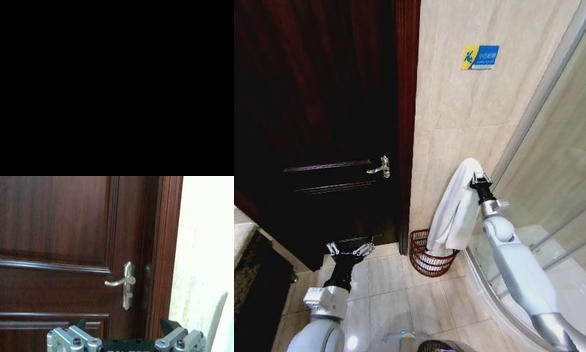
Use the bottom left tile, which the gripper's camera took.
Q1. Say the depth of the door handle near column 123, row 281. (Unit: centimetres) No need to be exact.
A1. Estimated at 56 cm.

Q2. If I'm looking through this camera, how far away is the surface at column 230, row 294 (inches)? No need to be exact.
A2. The surface at column 230, row 294 sits about 24 in away.

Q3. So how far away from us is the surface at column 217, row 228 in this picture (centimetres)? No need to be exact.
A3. Roughly 58 cm from the viewpoint.

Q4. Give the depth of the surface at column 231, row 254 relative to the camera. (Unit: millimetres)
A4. Roughly 600 mm.

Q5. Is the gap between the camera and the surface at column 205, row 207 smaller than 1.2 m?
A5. Yep

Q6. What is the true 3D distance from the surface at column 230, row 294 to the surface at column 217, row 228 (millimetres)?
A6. It's about 207 mm.

